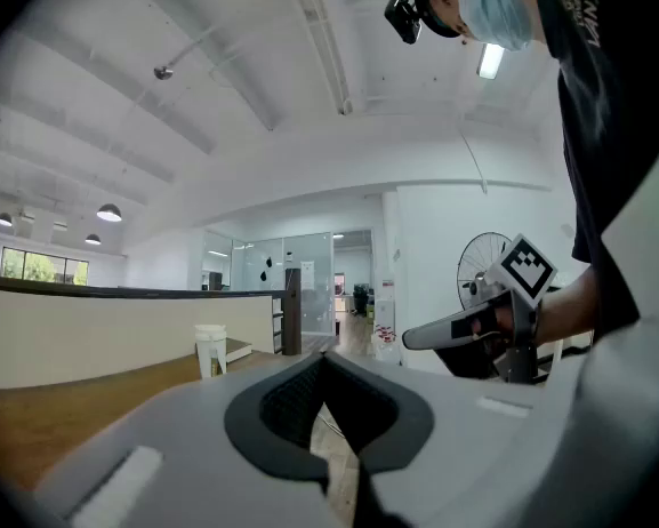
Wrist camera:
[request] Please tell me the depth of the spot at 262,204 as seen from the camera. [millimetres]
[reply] Approx. 2142 mm.
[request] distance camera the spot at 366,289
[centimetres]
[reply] Approx. 429.8 cm.
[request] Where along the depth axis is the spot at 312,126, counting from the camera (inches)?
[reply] Approx. 84.5 in.
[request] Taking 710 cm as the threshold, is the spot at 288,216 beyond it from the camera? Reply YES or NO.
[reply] NO.
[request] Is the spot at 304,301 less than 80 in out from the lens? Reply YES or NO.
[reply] NO.
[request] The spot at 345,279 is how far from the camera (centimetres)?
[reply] Approx. 434.7 cm.
